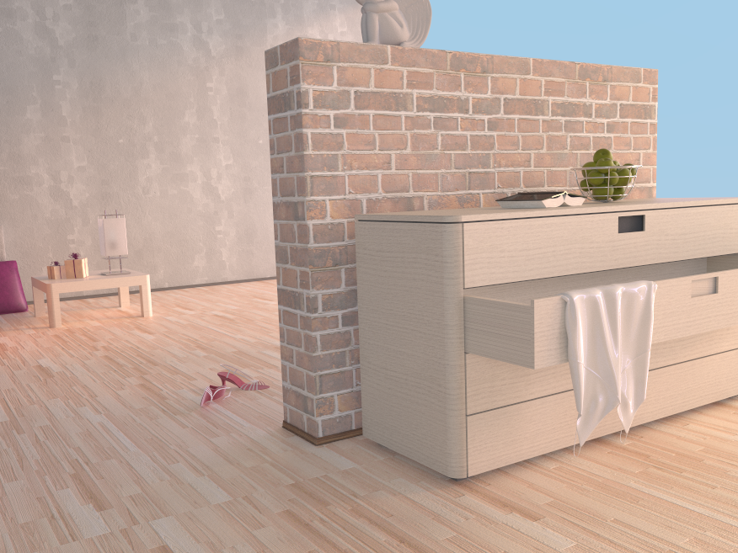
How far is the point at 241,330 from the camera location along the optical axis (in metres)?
3.73

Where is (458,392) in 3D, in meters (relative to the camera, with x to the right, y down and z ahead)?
(0.20, 0.26, 1.66)

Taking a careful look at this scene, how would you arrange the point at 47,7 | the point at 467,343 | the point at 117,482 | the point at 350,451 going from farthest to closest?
the point at 47,7 > the point at 350,451 > the point at 117,482 > the point at 467,343

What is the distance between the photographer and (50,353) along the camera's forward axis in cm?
333

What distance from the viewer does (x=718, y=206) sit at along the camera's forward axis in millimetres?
2114

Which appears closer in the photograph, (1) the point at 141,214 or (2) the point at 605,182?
(2) the point at 605,182

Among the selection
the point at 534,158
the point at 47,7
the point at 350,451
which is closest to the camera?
the point at 350,451

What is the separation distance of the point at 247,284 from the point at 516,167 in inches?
143

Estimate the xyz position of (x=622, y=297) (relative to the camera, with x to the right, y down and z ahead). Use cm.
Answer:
(54, 5, 159)

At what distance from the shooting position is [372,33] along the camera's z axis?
2069 millimetres

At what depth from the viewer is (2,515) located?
1618mm

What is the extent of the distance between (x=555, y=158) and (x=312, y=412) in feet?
3.68

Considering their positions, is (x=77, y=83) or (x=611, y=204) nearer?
(x=611, y=204)

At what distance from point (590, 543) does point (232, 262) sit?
4606 millimetres

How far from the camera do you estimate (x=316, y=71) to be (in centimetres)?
191

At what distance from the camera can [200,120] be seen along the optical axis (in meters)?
5.50

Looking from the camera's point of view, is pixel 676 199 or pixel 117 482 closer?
pixel 117 482

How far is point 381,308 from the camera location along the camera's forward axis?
186cm

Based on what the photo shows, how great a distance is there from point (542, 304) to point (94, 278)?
329 cm

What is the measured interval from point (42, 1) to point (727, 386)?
465 cm

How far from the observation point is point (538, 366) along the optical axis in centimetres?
148

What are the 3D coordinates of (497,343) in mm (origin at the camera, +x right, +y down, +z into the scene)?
(269, 141, 1562)

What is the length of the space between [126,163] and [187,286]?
97 cm
